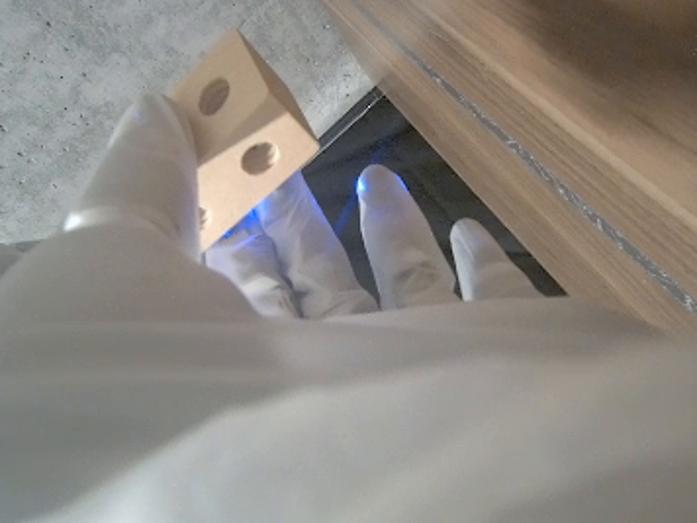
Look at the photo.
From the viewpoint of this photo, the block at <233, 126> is 12.3 cm away.
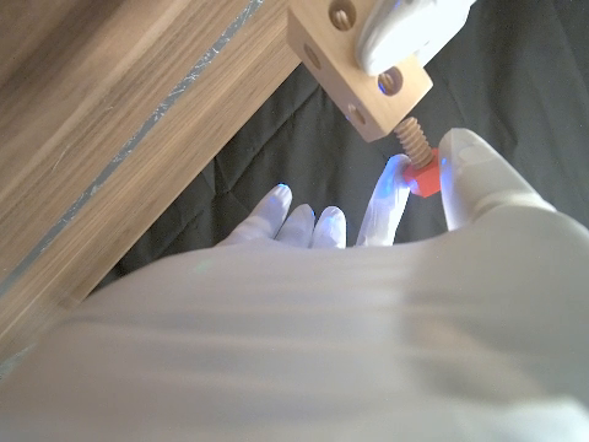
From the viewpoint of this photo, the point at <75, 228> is 36.7 cm away.
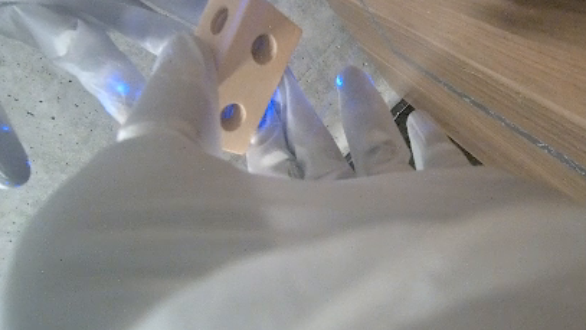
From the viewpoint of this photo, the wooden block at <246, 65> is 13.4 cm away.
